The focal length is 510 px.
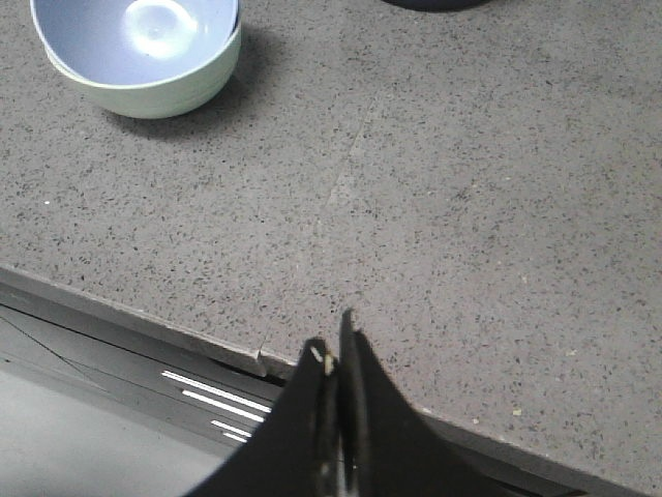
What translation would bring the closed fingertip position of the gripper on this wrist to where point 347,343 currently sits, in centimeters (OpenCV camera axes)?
(0.1, -0.9, -0.9)

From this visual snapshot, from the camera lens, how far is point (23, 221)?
335 mm

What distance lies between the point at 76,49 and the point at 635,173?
389 millimetres

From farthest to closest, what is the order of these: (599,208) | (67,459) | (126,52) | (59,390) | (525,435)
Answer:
(59,390)
(67,459)
(126,52)
(599,208)
(525,435)

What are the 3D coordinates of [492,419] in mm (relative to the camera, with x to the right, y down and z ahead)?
(85, 95, 265)

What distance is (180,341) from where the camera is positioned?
1.012 ft

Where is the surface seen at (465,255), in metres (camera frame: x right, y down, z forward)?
(0.086, 0.012, 0.316)

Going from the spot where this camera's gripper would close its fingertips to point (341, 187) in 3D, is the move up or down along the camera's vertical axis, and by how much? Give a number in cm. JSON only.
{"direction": "up", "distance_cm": 6.5}

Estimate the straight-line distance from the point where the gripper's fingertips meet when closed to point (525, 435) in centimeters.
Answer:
18.8

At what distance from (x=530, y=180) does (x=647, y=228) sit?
75 millimetres

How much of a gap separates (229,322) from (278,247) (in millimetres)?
56

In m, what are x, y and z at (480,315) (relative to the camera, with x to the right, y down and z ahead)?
(0.088, 0.045, 0.295)

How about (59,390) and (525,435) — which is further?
(59,390)

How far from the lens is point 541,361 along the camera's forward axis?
0.28 metres

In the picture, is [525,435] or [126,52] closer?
[525,435]

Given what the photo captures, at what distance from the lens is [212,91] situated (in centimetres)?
35.8

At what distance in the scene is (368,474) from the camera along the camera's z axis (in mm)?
65

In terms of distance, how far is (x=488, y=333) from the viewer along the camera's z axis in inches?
11.37

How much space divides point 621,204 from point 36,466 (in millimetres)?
1126

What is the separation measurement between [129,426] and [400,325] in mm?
933

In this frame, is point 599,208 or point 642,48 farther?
point 642,48

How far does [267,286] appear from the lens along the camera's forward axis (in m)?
0.31

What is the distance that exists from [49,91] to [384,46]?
266mm

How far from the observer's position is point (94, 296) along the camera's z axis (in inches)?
12.09

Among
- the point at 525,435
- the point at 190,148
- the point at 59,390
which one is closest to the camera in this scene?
the point at 525,435

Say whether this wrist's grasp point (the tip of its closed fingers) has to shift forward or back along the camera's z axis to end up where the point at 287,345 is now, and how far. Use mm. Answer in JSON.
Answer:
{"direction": "forward", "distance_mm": 172}

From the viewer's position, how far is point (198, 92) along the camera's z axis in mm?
343
